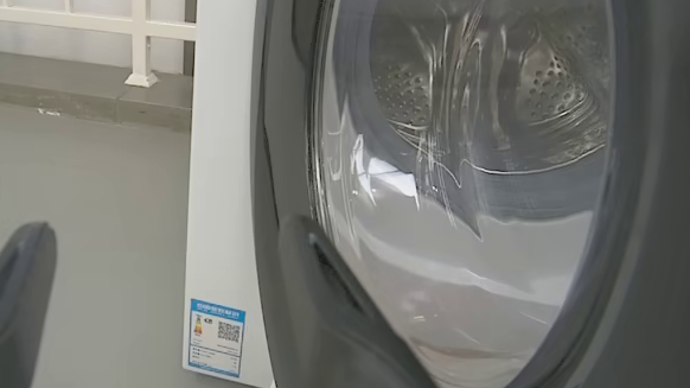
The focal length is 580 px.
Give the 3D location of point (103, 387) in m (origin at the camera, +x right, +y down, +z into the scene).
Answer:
(-0.281, 0.233, 0.675)

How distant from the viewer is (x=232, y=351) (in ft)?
2.205

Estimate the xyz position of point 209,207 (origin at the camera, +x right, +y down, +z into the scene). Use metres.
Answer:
(-0.133, 0.015, 0.577)

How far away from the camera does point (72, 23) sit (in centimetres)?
122.0

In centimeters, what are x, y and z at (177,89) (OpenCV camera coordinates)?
(-37.5, -23.5, 129.3)

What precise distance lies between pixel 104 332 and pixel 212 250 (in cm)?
26.0

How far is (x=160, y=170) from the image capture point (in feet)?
3.720

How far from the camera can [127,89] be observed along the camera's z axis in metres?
1.275

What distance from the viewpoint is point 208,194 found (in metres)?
0.569

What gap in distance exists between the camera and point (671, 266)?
0.545ft

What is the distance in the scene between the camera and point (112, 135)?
1.232 m

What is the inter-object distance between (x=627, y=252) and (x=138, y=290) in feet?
2.478

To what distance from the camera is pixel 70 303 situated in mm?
778

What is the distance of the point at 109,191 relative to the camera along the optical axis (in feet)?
3.414
